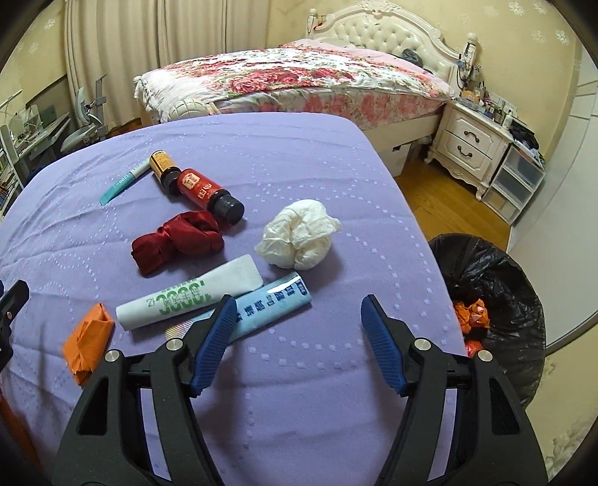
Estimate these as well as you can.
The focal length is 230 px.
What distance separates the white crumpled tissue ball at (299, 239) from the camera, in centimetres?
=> Approximately 12.4 centimetres.
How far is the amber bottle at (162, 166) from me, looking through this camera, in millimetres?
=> Approximately 185 millimetres.
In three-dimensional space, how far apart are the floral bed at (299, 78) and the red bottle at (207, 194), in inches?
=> Approximately 23.8 inches.
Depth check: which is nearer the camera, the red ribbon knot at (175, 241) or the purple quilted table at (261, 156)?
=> The red ribbon knot.
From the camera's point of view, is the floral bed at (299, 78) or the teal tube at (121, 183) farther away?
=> The floral bed.
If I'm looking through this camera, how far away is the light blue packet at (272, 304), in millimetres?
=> Approximately 122 millimetres.
